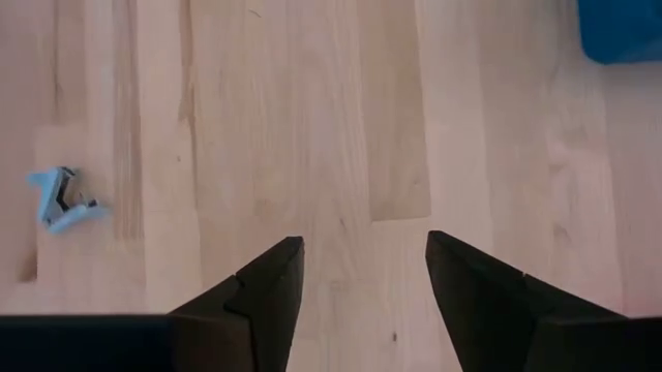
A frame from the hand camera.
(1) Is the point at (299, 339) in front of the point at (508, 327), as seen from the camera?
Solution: nope
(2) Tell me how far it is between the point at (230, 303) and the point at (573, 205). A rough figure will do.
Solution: 29cm
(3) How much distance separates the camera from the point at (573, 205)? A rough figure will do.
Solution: 26cm
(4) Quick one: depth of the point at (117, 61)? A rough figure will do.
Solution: 28cm
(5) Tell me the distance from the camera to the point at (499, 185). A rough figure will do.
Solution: 26cm
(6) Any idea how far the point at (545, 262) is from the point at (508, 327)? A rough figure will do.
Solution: 23cm
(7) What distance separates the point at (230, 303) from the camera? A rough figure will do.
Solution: 6cm
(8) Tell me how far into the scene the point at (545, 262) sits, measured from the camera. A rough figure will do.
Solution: 26cm
